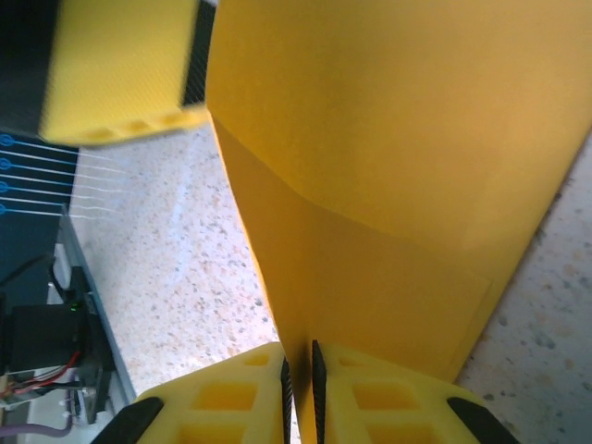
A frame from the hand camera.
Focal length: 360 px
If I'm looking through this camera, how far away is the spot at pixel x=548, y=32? about 7.7 cm
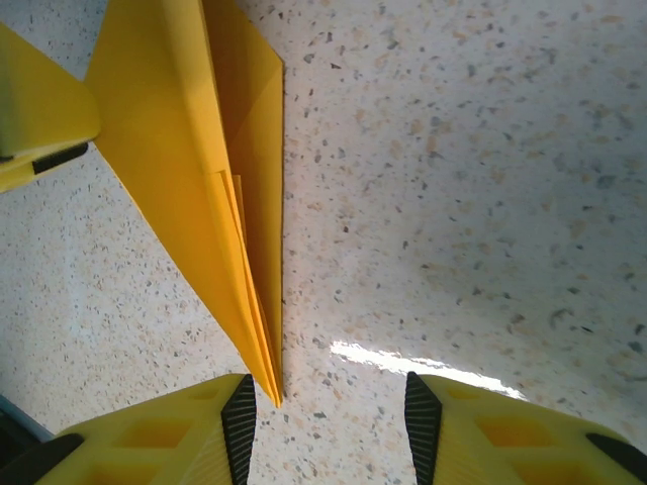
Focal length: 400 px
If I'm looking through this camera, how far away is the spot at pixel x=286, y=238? about 15.1 cm
